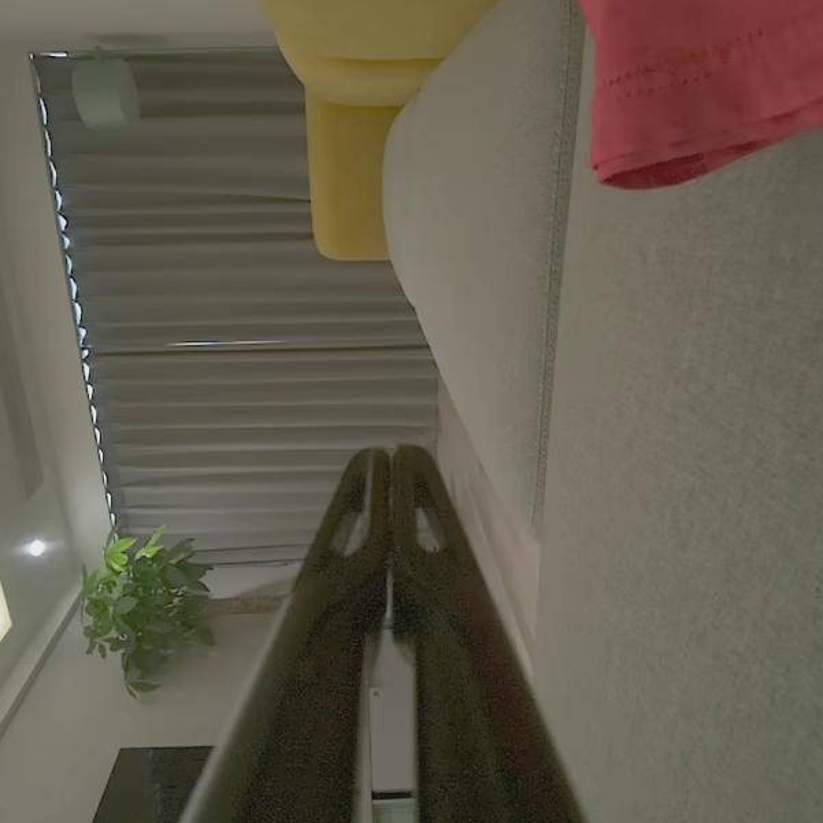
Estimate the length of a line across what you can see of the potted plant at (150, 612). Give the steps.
Actual size ≈ 58.9 cm
Opposite edges: (84, 620), (204, 606)
Size in the image = √((204 - 84)² + (620 - 606)²) = 121 px
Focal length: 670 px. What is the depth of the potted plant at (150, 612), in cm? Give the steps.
Depth = focal length · actual size / size in the image = 670 · 58.9 / 121 = 326.1 cm
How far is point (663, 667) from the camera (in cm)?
25.2
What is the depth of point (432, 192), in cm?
105.2
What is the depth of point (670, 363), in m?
0.243
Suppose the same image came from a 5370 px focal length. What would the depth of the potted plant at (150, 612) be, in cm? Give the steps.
Depth = focal length · actual size / size in the image = 5370 · 58.9 / 121 = 2614.0 cm
